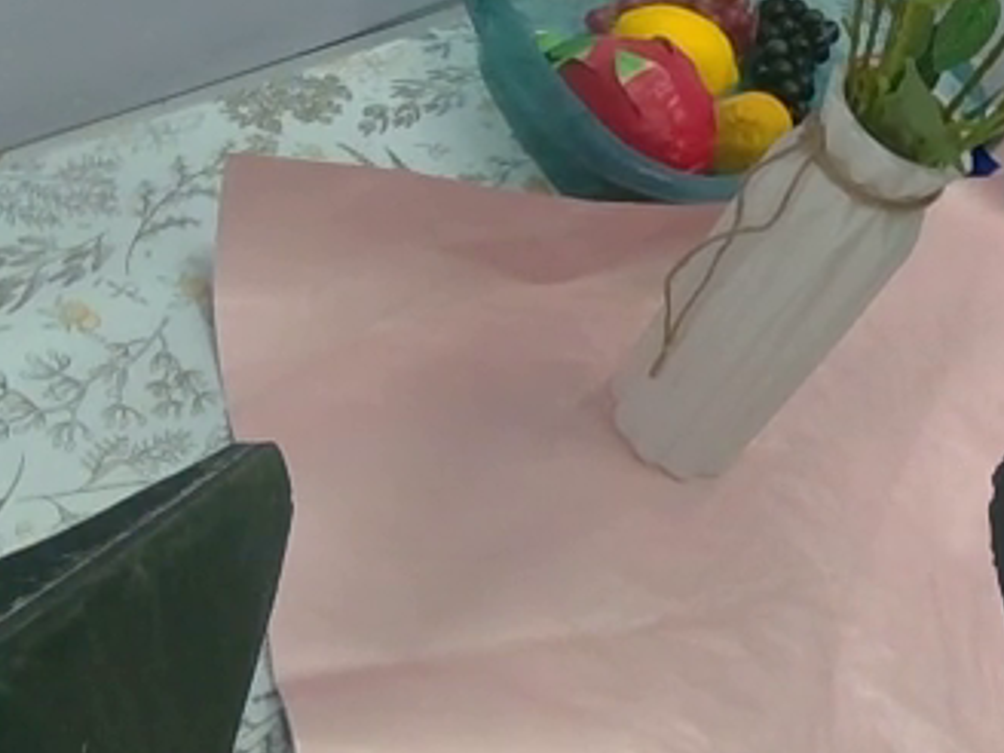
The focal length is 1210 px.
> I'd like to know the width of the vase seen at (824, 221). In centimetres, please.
roughly 8.1 cm
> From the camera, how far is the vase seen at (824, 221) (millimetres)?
roughly 514 mm
